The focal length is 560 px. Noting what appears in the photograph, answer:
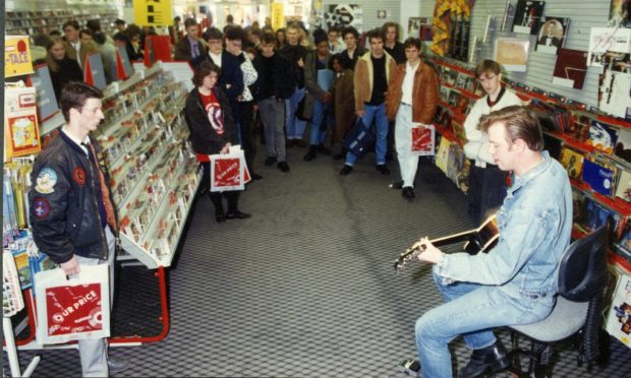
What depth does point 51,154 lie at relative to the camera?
2676 mm

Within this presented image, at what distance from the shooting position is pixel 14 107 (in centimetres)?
275

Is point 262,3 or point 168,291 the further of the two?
point 262,3

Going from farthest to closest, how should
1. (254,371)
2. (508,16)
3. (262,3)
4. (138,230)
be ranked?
1. (262,3)
2. (508,16)
3. (138,230)
4. (254,371)

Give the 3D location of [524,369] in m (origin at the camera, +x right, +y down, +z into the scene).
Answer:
(1.31, 1.13, 3.49)

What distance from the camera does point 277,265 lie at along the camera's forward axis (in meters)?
4.57

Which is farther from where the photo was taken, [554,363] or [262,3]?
[262,3]

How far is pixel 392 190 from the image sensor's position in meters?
6.46

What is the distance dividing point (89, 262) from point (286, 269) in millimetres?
1836

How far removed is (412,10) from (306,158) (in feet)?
9.35

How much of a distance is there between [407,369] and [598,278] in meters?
1.22

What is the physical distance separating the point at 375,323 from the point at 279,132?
3.73 metres

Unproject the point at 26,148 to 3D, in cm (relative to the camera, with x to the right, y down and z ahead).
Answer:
(-146, -20, 283)

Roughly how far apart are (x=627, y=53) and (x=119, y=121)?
3.73 meters

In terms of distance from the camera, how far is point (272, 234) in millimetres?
5234

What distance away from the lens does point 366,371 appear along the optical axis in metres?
3.23

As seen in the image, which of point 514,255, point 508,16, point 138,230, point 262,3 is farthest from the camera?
point 262,3

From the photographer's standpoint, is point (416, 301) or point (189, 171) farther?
point (189, 171)

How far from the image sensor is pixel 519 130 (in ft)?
7.82

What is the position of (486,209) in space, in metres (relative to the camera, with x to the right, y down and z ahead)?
(1.34, 0.16, 4.35)

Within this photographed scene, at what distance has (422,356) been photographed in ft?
8.90

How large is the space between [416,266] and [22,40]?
3.21m

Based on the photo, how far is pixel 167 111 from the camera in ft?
20.1
